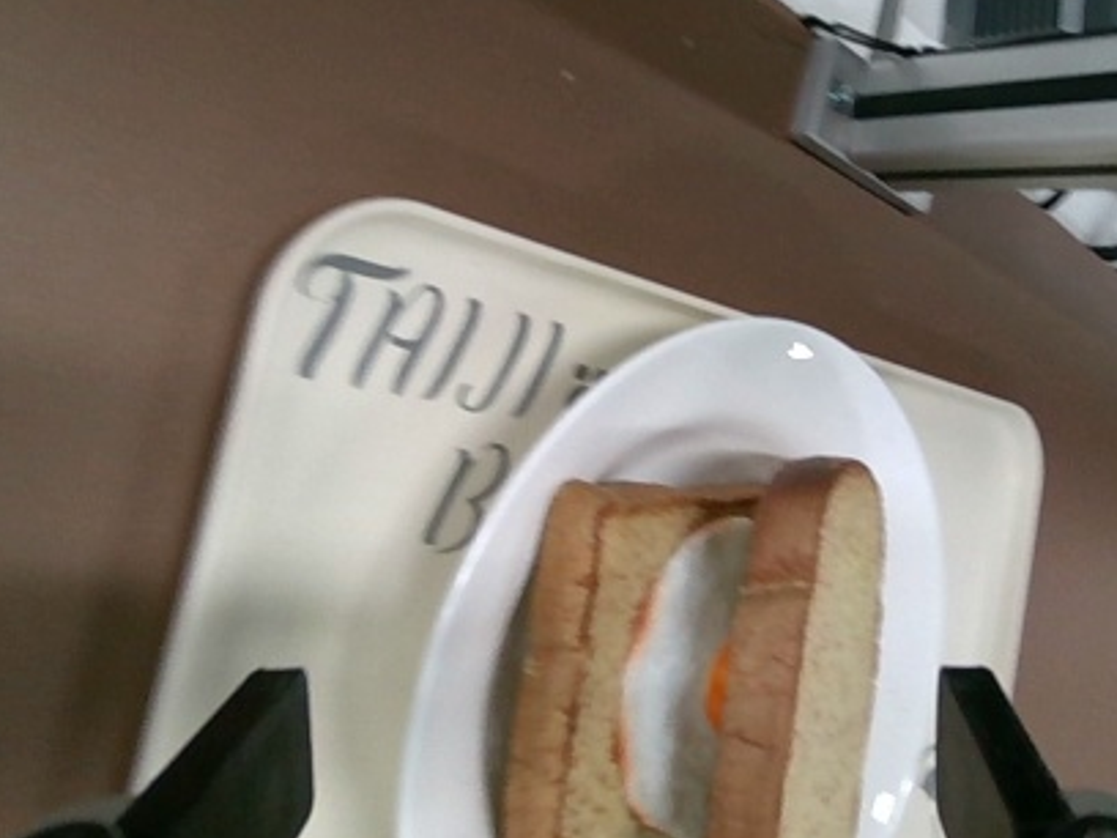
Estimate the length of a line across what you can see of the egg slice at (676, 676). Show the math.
Actual span ~ 8.1 cm
Edge pixels: (653, 825), (699, 530)
Apparent span = sqrt((699 - 653)**2 + (825 - 530)**2) = 299 px
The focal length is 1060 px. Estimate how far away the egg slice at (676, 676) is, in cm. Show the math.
Depth = focal length * actual span / apparent span = 1060 * 8.1 / 299 = 28.7 cm
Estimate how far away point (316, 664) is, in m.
0.26
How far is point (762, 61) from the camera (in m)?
0.37
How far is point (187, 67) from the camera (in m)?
0.23
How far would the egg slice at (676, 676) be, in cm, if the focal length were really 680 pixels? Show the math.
Depth = focal length * actual span / apparent span = 680 * 8.1 / 299 = 18.4 cm
